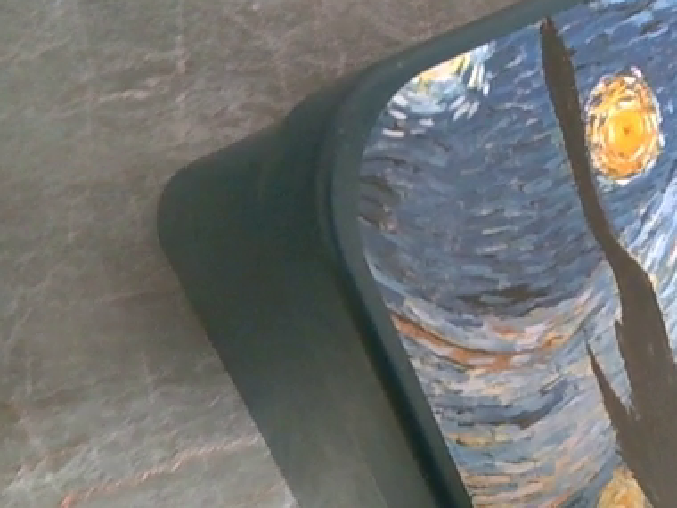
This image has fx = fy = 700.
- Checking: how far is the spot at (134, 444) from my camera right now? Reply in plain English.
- The spot at (134, 444) is at a depth of 12.8 centimeters.
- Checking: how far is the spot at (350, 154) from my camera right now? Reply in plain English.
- The spot at (350, 154) is at a depth of 6.6 centimeters.
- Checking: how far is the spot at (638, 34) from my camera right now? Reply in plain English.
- The spot at (638, 34) is at a depth of 8.1 centimeters.
